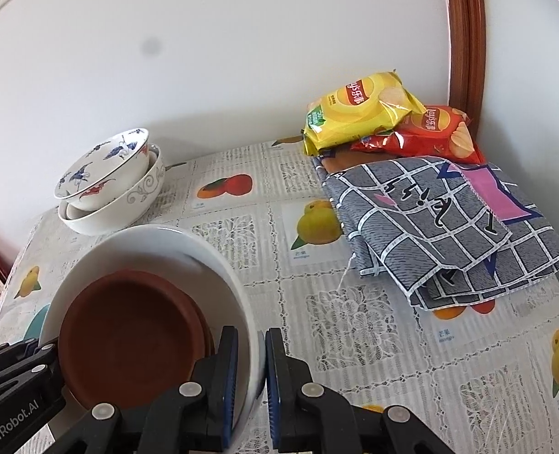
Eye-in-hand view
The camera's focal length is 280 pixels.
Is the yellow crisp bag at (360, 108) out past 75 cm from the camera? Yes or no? No
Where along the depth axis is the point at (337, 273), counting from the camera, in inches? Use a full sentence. The distance from the camera to the point at (337, 273) is 11.1 in.
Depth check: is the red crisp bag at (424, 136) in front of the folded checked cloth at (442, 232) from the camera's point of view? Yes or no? No
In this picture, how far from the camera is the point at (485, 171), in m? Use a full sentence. The point at (485, 171) lies at roughly 0.299 m from the camera.
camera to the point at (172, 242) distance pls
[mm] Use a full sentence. The distance between the lens and the point at (172, 242) is 125 mm.
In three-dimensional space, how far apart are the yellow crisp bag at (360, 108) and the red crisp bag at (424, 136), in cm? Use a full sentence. A straight line from the yellow crisp bag at (360, 108) to the red crisp bag at (424, 136) would be 9.9 cm long.
